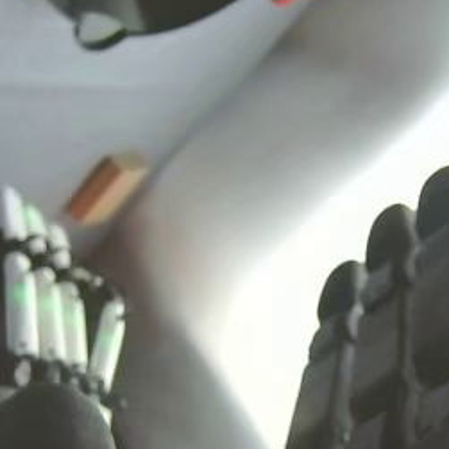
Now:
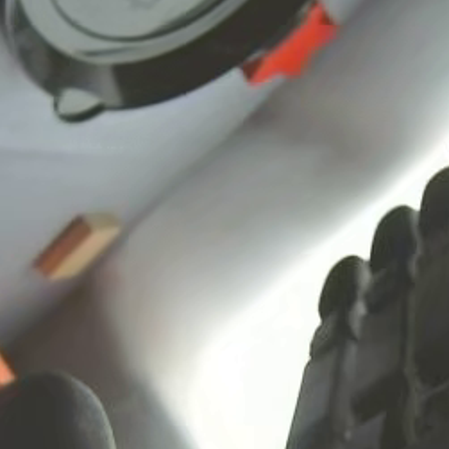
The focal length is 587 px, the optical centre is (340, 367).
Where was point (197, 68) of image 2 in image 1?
out of view
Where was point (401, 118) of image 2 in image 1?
[437, 37]
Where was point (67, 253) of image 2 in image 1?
[97, 195]
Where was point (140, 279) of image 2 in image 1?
[171, 222]
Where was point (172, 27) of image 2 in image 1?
out of view
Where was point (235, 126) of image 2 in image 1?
[261, 53]
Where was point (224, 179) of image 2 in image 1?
[252, 112]
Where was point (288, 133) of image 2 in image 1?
[318, 59]
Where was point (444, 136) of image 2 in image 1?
out of view
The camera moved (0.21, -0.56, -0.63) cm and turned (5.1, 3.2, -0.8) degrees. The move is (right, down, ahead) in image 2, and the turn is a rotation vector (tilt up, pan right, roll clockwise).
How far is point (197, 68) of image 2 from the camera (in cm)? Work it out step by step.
In image 1: out of view, so can't triangulate
Depth by eye: about 30.5 cm
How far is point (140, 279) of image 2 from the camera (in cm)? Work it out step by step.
In image 1: (171, 222)
Lens distortion: small
With the camera's turn undone = (171, 222) rotated by (-5.1, -3.2, 0.8) degrees = (140, 272)
Disparity in y = 272 - 279 = -7 px, too small to triangulate
Depth by eye: about 54.0 cm
